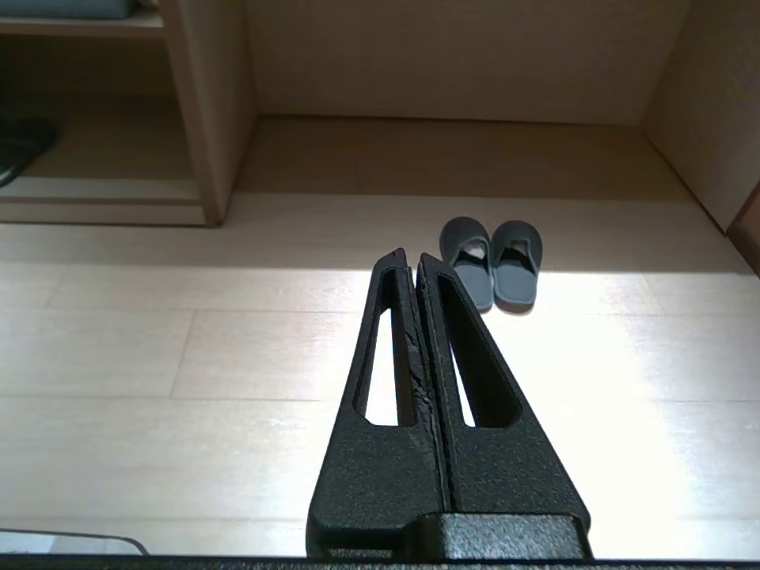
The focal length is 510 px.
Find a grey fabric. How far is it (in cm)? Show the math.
Location: (517, 248)
Edge pixels: (492, 262), (540, 262)
Apparent span = 540 - 492 = 48 px
Physical span ≈ 9.9 cm
Depth = focal length × physical span / apparent span = 510 × 9.9 / 48 = 105.2 cm
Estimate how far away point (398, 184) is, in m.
1.294
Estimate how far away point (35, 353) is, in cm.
89.2
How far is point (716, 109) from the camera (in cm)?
121.2
